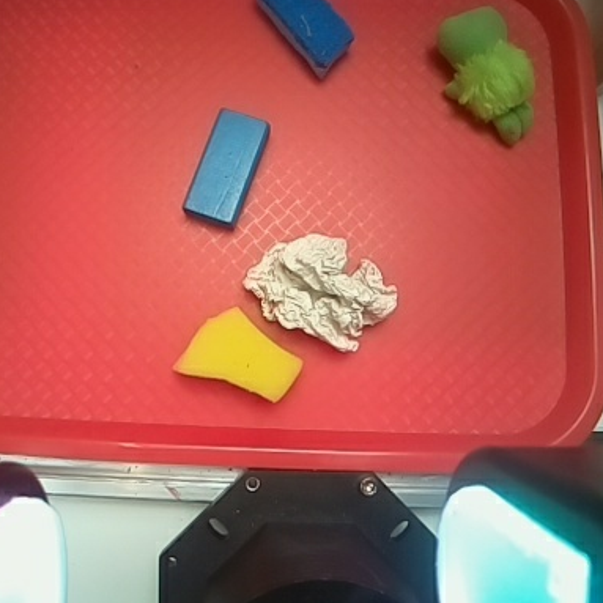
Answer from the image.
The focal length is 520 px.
Question: I'm about to grab the blue rectangular block at pixel <227, 164>. How wide is it? In mm, please.
Answer: Just about 31 mm.

Question: How far back from the lens is the red tray at pixel <38, 240>? In mm, please.
Answer: 308 mm or so.

Question: Give an estimate of the distance between the crumpled white paper wad at pixel <320, 292> and the green animal at pixel <488, 74>. In mm, please.
Answer: approx 157 mm

Question: Report the depth value at the yellow wedge-shaped sponge at pixel <238, 358>. In mm, please.
Answer: Roughly 288 mm.

Question: Measure the straight-line distance from the white underside at pixel <295, 43> to the red tray at pixel <38, 240>. In mm, please.
Answer: Close to 194 mm.

Question: wondering how long the blue rectangular block at pixel <227, 164> is
In mm, please.
Answer: close to 66 mm

